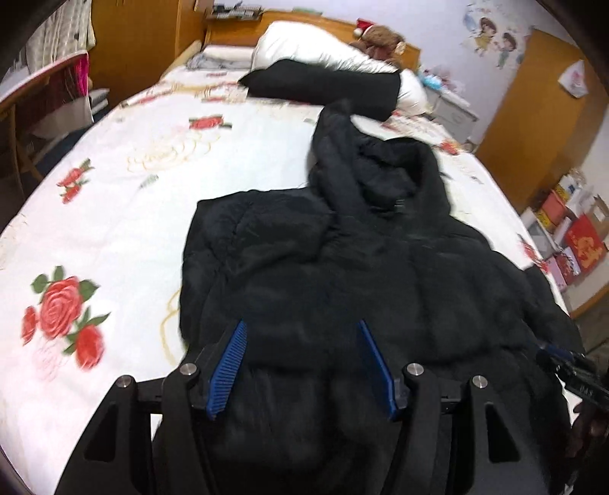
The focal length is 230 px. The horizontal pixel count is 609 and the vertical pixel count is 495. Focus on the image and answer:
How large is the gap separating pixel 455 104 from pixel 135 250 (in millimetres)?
1702

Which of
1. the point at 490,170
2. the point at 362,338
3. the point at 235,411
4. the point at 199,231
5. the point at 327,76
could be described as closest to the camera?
the point at 362,338

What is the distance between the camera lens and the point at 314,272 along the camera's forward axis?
0.196 m

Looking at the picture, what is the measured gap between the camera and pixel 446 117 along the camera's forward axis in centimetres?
107.2

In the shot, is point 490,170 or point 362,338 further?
point 490,170

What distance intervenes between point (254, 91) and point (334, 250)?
27.25 inches

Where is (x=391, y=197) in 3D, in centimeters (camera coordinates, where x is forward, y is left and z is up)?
(30.5, -12.8, 8.9)

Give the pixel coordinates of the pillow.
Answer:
(304, 50)

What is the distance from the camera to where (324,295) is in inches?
7.29

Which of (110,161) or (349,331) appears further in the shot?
(110,161)

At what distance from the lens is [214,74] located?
2.681 ft

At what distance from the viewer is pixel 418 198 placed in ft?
1.056

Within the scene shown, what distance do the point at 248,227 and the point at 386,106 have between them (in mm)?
768

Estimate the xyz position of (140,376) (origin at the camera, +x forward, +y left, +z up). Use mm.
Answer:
(155, 144, -104)

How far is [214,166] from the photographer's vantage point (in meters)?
0.356

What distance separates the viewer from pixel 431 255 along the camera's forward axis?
245 millimetres

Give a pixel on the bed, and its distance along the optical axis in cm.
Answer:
(113, 182), 30.0 cm

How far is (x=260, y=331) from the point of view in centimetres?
16.0

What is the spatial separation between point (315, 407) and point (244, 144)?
44.6 cm
